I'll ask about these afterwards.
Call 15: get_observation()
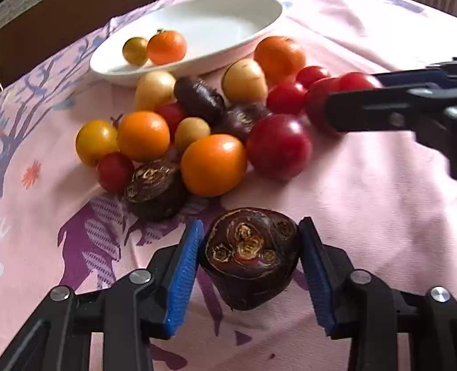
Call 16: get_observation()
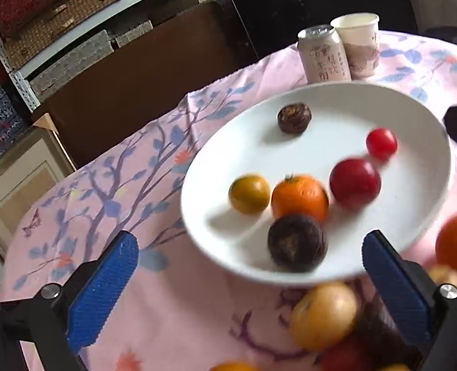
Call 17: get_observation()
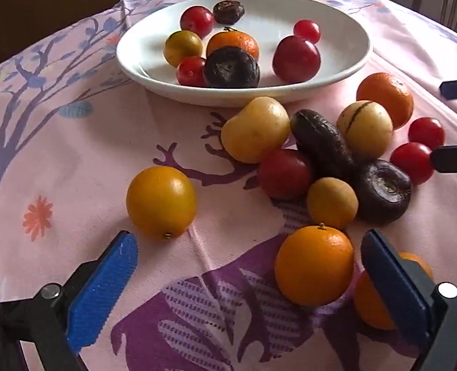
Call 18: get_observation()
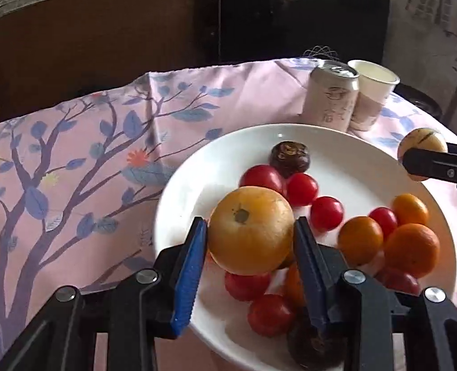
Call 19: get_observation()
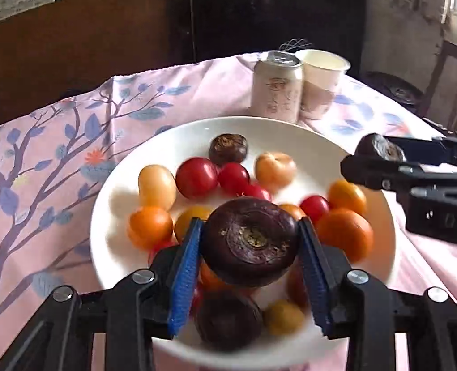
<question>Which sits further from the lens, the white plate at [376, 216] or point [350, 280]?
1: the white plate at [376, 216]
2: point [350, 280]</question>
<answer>1</answer>
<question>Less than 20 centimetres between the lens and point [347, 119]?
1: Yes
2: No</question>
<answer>2</answer>
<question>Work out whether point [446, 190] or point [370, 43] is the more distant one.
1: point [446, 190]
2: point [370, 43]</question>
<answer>2</answer>
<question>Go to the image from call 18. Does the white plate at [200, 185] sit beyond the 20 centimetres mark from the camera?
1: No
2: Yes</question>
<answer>2</answer>
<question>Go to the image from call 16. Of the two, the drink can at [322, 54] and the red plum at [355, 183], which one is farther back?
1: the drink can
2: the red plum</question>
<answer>1</answer>
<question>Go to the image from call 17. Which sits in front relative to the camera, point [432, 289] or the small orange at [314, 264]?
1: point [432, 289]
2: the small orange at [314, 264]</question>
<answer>1</answer>
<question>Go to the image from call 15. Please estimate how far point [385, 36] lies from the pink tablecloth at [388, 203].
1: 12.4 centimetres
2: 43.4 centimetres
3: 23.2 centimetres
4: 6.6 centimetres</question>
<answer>3</answer>
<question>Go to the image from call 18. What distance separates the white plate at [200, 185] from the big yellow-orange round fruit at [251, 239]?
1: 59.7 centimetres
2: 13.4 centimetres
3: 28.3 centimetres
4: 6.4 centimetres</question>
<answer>2</answer>
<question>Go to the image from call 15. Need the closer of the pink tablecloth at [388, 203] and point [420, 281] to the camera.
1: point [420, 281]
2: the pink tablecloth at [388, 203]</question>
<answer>1</answer>
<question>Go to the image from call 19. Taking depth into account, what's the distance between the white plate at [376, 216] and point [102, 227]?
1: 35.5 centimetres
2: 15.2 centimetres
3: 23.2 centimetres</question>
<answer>3</answer>
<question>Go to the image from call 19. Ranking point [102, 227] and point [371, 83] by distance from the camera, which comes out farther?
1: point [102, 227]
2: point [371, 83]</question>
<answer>2</answer>
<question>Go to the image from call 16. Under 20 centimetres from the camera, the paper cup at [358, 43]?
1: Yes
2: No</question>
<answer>2</answer>
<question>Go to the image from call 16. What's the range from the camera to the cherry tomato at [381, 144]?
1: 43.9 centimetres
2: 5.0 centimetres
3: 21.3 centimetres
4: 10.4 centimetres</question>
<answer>3</answer>
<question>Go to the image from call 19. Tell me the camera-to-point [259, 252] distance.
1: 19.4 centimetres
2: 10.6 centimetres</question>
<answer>2</answer>
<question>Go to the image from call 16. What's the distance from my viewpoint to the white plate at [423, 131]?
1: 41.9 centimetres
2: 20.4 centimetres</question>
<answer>2</answer>
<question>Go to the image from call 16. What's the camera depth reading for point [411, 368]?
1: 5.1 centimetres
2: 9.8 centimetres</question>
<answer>2</answer>
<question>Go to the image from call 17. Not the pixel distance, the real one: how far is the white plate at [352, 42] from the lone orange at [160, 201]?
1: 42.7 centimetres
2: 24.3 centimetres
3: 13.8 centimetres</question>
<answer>2</answer>
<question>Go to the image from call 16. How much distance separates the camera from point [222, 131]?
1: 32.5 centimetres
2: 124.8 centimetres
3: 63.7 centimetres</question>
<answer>1</answer>
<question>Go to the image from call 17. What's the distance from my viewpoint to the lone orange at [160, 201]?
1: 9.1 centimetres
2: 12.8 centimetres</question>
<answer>2</answer>
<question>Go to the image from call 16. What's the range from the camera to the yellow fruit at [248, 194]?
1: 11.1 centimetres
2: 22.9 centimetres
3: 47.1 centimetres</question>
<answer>2</answer>
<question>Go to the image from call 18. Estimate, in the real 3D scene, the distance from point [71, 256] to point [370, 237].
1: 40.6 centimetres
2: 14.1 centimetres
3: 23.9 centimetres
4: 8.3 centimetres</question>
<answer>3</answer>
